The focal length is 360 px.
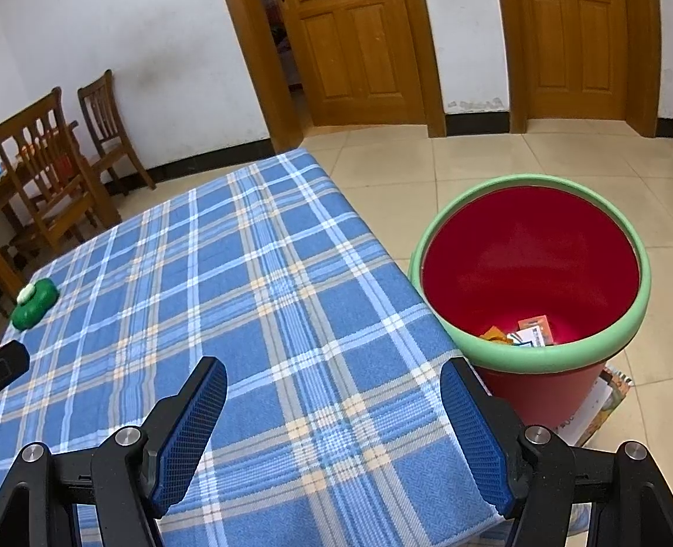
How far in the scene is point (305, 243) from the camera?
0.35 meters

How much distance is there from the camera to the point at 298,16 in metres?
1.78

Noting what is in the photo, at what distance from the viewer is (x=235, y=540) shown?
0.520 feet

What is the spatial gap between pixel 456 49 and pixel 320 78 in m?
0.91

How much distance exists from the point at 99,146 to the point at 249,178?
2.36 meters

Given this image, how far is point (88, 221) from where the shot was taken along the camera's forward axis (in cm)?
211.9

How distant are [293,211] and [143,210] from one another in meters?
2.05

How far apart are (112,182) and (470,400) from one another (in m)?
2.96

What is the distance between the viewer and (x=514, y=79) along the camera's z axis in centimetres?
147.8

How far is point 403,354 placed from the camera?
0.23 meters

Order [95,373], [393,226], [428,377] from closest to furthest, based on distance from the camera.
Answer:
1. [428,377]
2. [95,373]
3. [393,226]

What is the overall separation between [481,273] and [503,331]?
4.26 inches

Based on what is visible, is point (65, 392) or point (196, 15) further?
point (196, 15)

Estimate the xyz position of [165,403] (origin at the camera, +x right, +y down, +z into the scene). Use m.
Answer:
(-0.046, 0.035, 0.085)

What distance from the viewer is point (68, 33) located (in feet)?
5.05

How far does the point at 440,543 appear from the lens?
138 mm

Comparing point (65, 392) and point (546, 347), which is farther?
point (65, 392)

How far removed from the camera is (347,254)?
1.066ft

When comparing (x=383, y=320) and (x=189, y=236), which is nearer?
(x=383, y=320)

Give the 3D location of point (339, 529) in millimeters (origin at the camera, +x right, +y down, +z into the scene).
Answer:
(1, 134, 156)

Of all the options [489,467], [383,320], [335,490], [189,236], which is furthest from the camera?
[189,236]

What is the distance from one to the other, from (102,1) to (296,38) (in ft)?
4.33

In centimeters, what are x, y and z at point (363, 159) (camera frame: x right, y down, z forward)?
(13.4, -57.5, 176.3)
